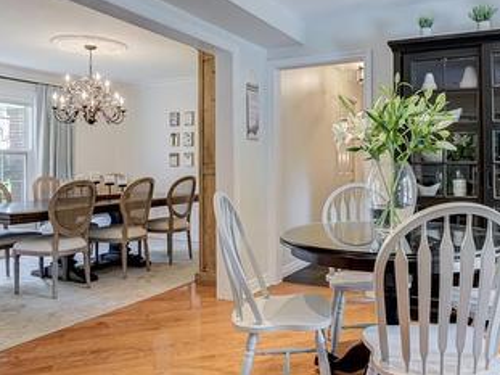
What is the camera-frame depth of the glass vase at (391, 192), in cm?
213.1
